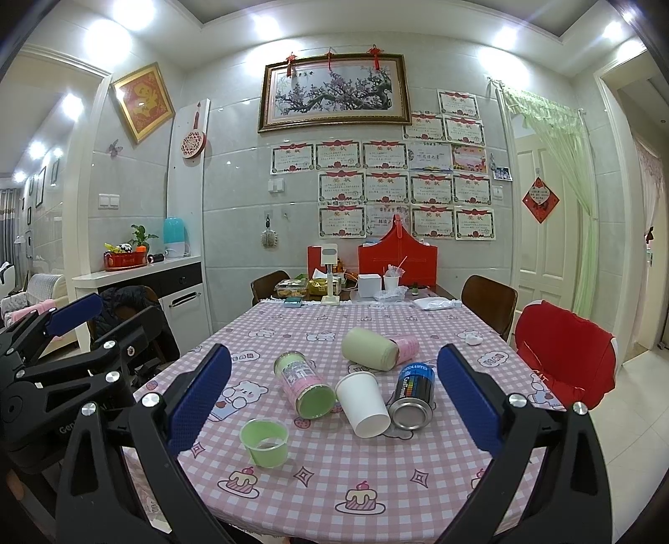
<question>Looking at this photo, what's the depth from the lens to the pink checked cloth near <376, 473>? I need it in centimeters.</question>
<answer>Roughly 24.7 centimeters</answer>
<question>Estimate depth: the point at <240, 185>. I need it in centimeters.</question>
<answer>Roughly 153.1 centimeters</answer>
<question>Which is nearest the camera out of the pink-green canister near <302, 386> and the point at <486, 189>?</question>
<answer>The pink-green canister near <302, 386></answer>
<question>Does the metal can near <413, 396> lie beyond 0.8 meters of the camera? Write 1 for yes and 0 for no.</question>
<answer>0</answer>
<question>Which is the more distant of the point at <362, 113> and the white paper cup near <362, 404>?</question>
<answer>The point at <362, 113></answer>
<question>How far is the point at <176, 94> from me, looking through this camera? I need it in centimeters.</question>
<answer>Roughly 142.3 centimeters</answer>
